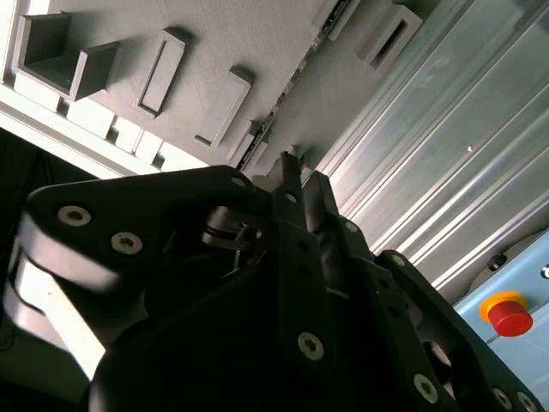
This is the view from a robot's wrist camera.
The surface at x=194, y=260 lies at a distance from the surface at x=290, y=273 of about 3.2 cm.
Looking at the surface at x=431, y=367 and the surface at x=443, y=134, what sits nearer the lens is the surface at x=431, y=367.
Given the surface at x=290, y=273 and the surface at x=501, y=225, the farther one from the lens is the surface at x=501, y=225.
